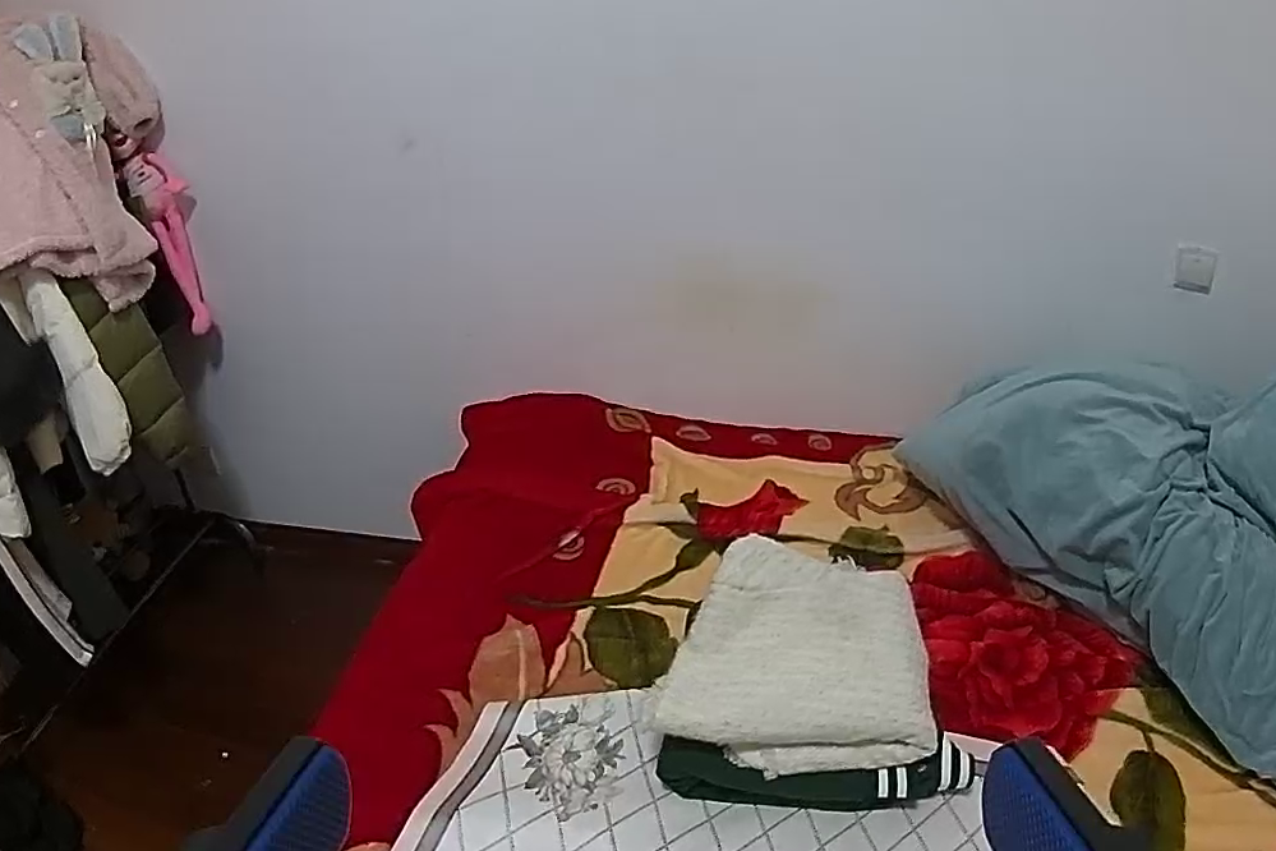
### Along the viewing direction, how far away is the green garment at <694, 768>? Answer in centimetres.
About 82.6 centimetres from the camera.

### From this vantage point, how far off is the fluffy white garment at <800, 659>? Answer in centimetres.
Somewhere near 82.2 centimetres.

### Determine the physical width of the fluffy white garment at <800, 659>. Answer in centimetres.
I'd say 27.8 centimetres.

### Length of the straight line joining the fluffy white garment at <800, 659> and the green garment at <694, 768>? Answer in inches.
Roughly 6.6 inches in a straight line.

